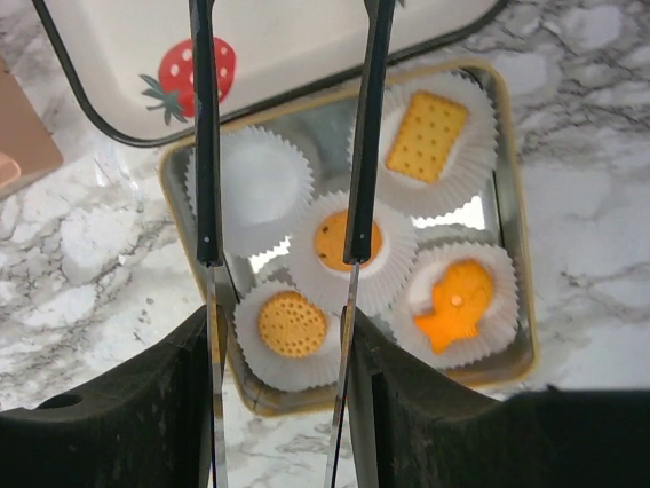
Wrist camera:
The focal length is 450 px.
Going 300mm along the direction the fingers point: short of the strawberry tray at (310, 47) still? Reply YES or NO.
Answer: NO
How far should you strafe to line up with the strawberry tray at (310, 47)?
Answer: 12mm to the right.
